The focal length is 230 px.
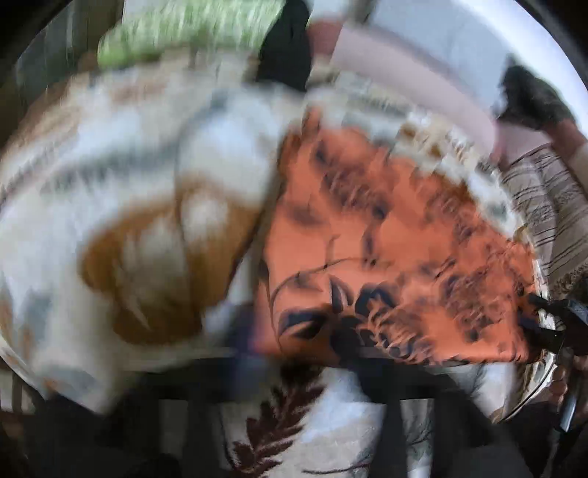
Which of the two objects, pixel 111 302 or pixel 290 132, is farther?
pixel 290 132

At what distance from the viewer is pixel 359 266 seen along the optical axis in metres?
0.141

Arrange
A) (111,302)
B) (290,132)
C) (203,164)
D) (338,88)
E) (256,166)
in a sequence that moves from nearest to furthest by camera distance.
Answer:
(111,302) < (203,164) < (256,166) < (290,132) < (338,88)

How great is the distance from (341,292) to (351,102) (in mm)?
417

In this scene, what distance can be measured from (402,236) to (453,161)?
1.347ft

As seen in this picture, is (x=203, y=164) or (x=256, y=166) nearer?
(x=203, y=164)

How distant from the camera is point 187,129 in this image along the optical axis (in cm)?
17.5

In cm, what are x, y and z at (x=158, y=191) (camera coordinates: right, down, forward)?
(-10.5, -4.8, 15.1)

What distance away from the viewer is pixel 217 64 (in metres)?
0.305

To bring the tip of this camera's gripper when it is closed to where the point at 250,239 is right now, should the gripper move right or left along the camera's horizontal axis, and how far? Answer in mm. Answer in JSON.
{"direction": "left", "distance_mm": 28}

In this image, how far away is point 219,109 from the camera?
0.589 feet

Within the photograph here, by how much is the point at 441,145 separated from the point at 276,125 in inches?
17.16

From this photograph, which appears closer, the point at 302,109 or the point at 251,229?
the point at 251,229

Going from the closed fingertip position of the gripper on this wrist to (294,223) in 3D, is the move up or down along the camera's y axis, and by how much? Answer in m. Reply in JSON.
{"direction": "up", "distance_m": 0.053}

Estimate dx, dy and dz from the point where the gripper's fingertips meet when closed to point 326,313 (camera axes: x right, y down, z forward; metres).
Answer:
(0.019, -0.001, -0.010)

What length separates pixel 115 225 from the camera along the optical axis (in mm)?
125

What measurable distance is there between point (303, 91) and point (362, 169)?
0.245 metres

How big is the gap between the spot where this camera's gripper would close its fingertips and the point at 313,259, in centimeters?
3.3

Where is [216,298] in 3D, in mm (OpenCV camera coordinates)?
(-41, 25, 115)

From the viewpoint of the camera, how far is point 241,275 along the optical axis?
13.6cm

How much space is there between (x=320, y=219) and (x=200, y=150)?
0.108 m

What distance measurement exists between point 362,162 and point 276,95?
0.184 meters

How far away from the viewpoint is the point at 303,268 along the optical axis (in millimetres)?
128

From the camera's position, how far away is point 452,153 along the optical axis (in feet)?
1.394

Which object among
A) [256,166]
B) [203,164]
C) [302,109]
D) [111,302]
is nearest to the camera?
[111,302]

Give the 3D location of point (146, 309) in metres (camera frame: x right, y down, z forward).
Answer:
(-0.086, 0.033, 0.109)

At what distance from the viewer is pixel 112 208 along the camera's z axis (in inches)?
5.14
